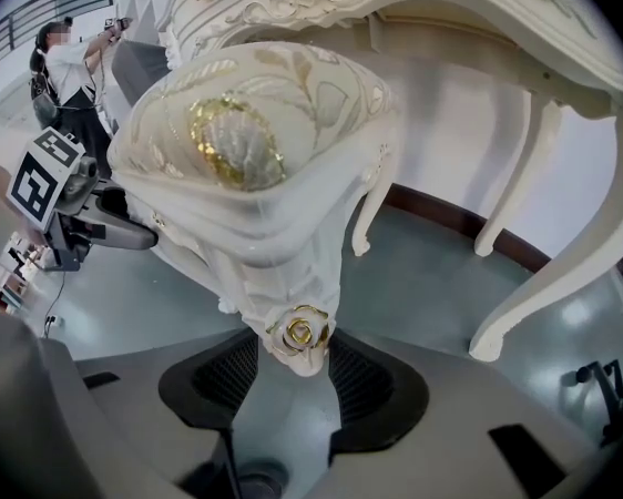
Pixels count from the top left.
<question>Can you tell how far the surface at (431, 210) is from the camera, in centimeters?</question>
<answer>The camera is 57.1 centimeters from the surface at (431, 210).</answer>
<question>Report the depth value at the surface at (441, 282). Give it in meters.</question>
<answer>Close to 0.438 meters.</answer>
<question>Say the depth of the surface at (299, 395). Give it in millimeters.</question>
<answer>It's about 291 millimeters away.</answer>
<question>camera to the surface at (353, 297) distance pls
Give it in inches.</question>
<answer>17.1 inches, roughly.</answer>
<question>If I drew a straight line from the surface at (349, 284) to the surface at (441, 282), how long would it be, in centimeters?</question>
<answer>roughly 28.4 centimeters</answer>
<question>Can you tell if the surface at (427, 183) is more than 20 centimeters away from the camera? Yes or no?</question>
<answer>Yes</answer>
